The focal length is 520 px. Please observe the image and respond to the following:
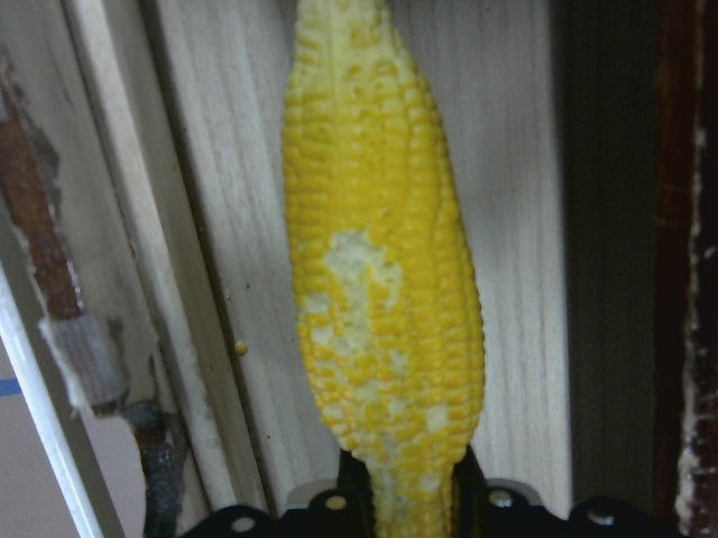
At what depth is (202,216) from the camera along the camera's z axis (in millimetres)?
176

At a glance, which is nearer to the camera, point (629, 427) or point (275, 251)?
point (275, 251)

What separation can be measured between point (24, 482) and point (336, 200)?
12.52 inches

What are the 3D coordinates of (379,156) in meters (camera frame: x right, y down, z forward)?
(0.004, -0.025, 0.113)

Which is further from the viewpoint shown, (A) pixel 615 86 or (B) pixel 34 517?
(B) pixel 34 517

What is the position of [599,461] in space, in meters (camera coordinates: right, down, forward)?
(0.103, 0.082, 0.224)

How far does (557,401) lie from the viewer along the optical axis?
214mm

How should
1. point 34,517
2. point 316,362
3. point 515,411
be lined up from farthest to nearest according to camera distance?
point 34,517, point 515,411, point 316,362

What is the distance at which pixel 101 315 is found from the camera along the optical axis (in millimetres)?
113

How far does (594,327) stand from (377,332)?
12.6cm

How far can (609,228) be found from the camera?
195 millimetres

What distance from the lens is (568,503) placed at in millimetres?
229

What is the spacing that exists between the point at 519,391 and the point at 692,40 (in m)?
0.147

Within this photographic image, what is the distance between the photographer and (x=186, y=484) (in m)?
0.147

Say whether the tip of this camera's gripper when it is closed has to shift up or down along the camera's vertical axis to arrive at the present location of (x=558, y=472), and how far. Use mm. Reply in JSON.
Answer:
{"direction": "down", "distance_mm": 29}

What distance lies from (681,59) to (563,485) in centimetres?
18.7

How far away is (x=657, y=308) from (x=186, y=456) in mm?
131

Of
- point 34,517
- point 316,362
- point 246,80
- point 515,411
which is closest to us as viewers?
point 316,362

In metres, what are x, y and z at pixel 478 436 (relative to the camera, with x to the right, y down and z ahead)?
(0.048, 0.068, 0.214)

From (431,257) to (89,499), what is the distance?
5.30 inches

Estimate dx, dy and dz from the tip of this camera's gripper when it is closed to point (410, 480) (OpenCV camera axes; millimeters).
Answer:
(-1, -9, -40)

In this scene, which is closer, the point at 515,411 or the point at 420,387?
the point at 420,387

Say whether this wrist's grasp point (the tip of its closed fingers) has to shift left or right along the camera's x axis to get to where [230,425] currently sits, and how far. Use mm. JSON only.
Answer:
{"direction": "left", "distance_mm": 56}

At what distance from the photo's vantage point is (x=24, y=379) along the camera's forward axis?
0.493ft

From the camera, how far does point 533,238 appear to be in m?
0.193

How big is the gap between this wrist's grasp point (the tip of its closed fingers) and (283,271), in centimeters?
7.4

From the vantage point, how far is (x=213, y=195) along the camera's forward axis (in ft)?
0.573
